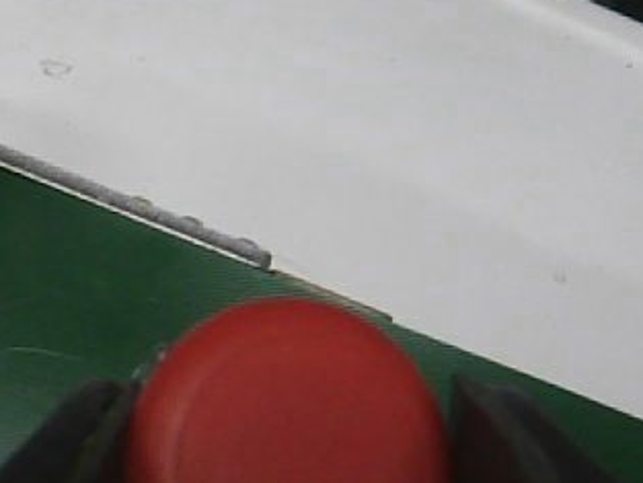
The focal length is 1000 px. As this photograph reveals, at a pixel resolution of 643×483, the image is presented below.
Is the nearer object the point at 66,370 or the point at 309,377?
the point at 309,377

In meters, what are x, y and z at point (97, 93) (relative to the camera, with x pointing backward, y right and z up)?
(-0.326, -0.073, 0.048)

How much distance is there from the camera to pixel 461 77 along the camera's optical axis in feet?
1.19

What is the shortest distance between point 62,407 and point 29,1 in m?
0.25

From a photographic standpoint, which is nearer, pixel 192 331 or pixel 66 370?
pixel 192 331

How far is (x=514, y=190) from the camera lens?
35.1cm

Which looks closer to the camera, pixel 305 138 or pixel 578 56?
pixel 305 138

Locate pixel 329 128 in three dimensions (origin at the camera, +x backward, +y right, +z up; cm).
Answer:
(-34.2, 0.3, 3.8)

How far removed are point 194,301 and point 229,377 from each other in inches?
4.86

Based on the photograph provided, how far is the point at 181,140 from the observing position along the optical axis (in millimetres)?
327

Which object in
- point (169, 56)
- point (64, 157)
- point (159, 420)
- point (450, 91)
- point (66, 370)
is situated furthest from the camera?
point (450, 91)

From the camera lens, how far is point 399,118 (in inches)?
13.78

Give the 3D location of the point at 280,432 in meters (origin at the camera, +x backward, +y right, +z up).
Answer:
(-0.111, -0.005, -0.021)

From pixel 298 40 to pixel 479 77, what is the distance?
0.07m

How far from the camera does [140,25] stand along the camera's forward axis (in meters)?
0.34

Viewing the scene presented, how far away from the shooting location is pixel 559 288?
341mm

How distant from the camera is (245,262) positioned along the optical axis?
0.792 ft

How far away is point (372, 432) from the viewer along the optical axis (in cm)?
11.3

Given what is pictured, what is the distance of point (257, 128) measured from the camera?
0.34 metres

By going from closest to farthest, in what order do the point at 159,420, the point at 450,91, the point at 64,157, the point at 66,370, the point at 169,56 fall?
1. the point at 159,420
2. the point at 66,370
3. the point at 64,157
4. the point at 169,56
5. the point at 450,91

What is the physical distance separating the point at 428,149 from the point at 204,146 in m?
0.08

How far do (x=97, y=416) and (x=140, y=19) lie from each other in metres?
0.25

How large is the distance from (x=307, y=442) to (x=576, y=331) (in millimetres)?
242
